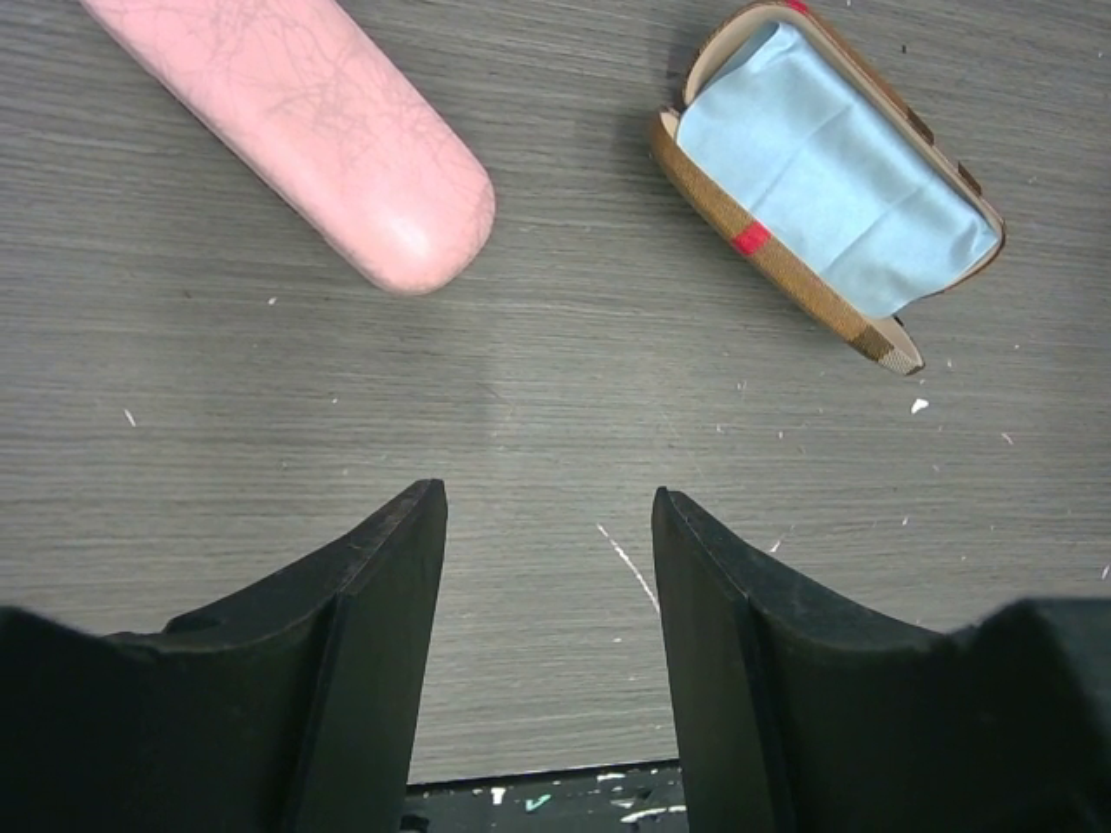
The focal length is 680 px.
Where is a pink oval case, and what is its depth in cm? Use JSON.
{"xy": [283, 77], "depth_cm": 21.9}
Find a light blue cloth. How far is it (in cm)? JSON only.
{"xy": [782, 131], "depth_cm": 28.0}
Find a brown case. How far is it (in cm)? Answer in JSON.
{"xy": [880, 339], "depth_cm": 27.6}
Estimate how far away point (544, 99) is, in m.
0.279
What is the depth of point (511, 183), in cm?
28.1
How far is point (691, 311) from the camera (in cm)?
31.1
